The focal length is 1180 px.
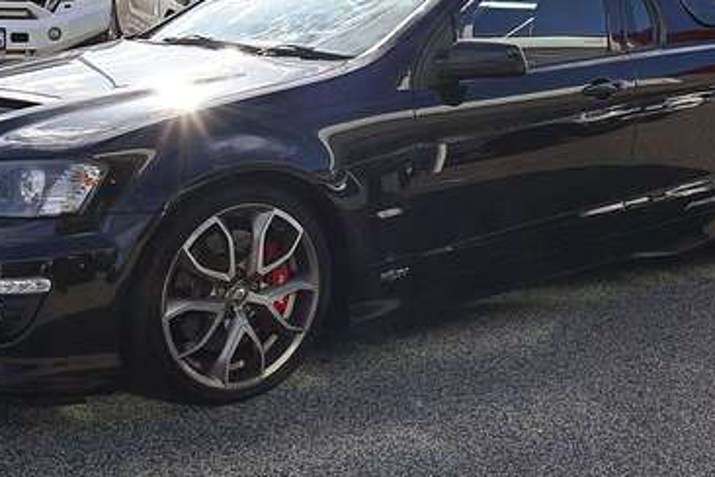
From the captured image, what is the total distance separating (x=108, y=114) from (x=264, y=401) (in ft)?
3.39

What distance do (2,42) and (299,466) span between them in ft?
18.5

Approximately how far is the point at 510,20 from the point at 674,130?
3.20ft

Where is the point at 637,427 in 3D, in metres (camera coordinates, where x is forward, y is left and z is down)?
(3.67, -0.86, 0.58)

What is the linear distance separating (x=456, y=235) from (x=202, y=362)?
1026 mm

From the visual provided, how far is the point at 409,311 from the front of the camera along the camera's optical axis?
411 cm

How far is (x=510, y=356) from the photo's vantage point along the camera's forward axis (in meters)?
4.25

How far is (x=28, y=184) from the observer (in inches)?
133

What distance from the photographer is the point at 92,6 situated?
28.1 feet

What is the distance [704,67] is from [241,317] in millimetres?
2447

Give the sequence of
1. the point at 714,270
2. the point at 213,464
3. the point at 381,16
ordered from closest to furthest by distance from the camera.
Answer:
the point at 213,464, the point at 381,16, the point at 714,270

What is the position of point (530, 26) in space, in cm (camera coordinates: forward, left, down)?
(448, -66, -81)

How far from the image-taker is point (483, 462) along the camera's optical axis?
3.41 metres

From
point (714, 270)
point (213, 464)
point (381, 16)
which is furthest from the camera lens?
point (714, 270)

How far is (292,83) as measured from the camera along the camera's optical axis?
3.83m

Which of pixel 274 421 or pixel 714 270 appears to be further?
pixel 714 270

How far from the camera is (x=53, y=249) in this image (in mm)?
3337

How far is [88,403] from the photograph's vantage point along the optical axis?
3761 millimetres

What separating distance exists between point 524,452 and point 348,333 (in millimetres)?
818

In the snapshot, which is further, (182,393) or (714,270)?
(714,270)

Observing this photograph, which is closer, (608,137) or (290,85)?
(290,85)

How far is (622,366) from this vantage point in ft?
13.8

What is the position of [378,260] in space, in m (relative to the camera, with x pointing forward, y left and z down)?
(3.97, -0.07, 0.07)
